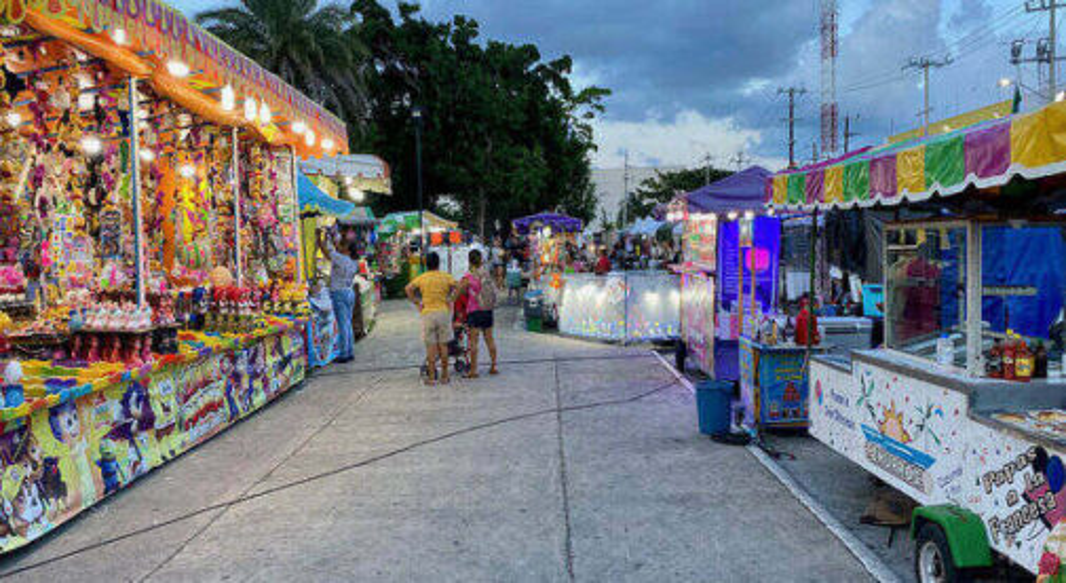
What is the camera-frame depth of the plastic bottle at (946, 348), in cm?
438.3
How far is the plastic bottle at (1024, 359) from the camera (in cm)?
391.0
